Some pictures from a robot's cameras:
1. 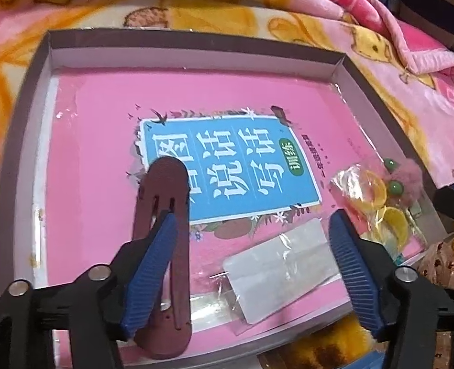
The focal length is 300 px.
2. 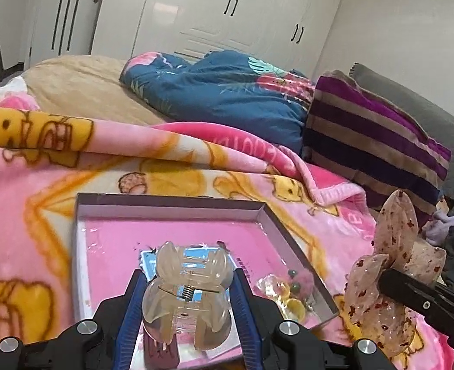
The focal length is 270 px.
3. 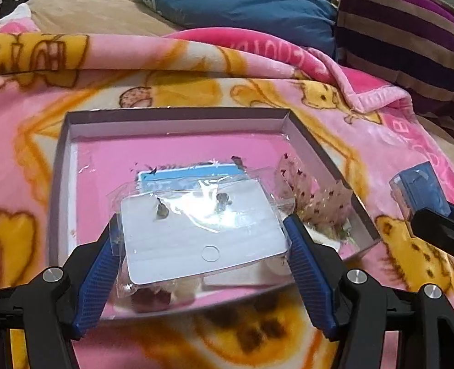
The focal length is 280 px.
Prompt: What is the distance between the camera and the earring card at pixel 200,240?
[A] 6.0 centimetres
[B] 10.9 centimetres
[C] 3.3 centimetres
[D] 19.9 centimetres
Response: [B] 10.9 centimetres

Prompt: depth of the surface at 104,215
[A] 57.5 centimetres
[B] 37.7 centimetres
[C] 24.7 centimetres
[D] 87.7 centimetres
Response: [C] 24.7 centimetres

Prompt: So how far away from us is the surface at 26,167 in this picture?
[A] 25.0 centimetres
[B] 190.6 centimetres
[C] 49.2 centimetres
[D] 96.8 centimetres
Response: [A] 25.0 centimetres

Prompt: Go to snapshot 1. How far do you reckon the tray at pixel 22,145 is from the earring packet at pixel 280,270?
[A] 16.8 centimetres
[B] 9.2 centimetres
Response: [A] 16.8 centimetres

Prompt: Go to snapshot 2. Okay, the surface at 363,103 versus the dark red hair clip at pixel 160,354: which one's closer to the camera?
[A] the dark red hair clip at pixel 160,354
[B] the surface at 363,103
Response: [A] the dark red hair clip at pixel 160,354

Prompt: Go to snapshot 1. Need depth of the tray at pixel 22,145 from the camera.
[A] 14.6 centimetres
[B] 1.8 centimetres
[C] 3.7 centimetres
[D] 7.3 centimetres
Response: [A] 14.6 centimetres

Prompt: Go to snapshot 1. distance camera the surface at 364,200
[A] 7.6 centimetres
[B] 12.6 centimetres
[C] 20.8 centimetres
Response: [C] 20.8 centimetres

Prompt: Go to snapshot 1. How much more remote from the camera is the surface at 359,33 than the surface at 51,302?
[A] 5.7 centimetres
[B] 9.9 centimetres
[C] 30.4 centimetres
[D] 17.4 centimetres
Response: [C] 30.4 centimetres

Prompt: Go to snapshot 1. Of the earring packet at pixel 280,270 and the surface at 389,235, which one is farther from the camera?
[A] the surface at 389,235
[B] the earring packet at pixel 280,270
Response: [A] the surface at 389,235

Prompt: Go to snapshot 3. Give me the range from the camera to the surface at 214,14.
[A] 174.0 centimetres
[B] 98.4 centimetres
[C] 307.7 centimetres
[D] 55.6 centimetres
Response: [D] 55.6 centimetres

